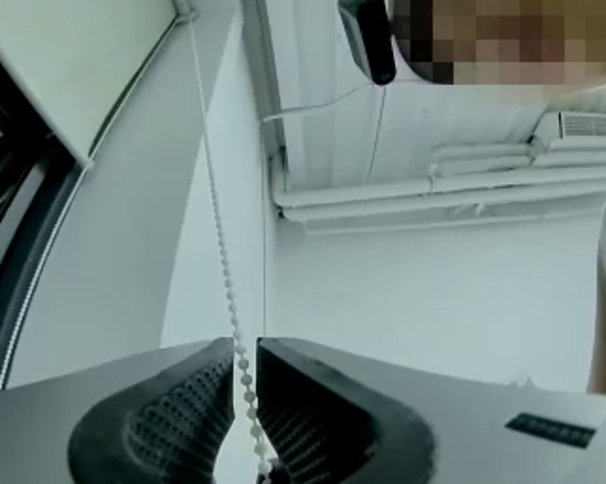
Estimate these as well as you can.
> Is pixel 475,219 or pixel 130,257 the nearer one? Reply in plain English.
Pixel 130,257, I think.
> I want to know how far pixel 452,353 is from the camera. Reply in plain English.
Approximately 177 cm.
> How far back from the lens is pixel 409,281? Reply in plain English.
Looks like 200 cm.
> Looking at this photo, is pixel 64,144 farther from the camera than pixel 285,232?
no
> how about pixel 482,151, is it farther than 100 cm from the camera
yes
